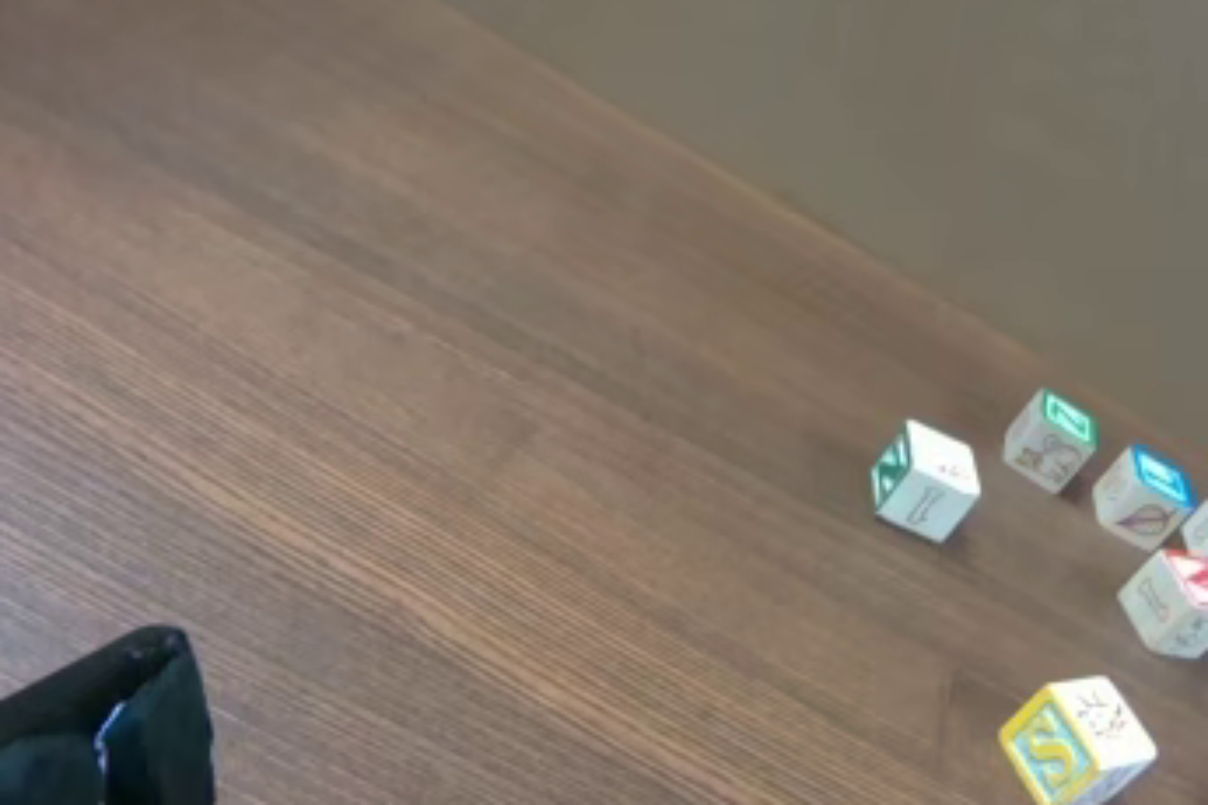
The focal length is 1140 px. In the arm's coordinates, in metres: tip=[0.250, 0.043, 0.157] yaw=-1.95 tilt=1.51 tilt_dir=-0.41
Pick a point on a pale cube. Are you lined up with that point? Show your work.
Pale cube: pixel (1055, 428)
Where the gripper would land, going straight down: below the image
Gap right in the image ≈ 0.225 m
Gap up in the image ≈ 0.346 m
Image right, in the arm's axes = (cos(yaw), sin(yaw)) = (cos(-1.95), sin(-1.95)) = (-0.370, -0.929)
Image up, in the arm's axes = (-sin(yaw), cos(yaw)) = (0.929, -0.370)
Move = gap right * image right + gap up * image up = 0.225 * (-0.370, -0.929) + 0.346 * (0.929, -0.370) = (0.238, -0.337) m
Target = tip + move = (0.250, 0.043) + (0.238, -0.337) = (0.488, -0.294) m
Length of the move = sqrt(0.238^2 + (-0.337)^2) = 0.413 m
Lined up (within 0.02 m)? 0.413 >= 0.02, so no
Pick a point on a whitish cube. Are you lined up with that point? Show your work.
Whitish cube: pixel (1080, 743)
Where the gripper would land, going straight down: below the image
Gap right in the image ≈ 0.189 m
Gap up in the image ≈ 0.166 m
Image right, in the arm's axes = (cos(yaw), sin(yaw)) = (cos(-1.95), sin(-1.95)) = (-0.370, -0.929)
Image up, in the arm's axes = (-sin(yaw), cos(yaw)) = (0.929, -0.370)
Move = gap right * image right + gap up * image up = 0.189 * (-0.370, -0.929) + 0.166 * (0.929, -0.370) = (0.084, -0.237) m
Target = tip + move = (0.250, 0.043) + (0.084, -0.237) = (0.334, -0.194) m
Length of the move = sqrt(0.084^2 + (-0.237)^2) = 0.251 m
Lined up (within 0.02 m)? 0.251 >= 0.02, so no
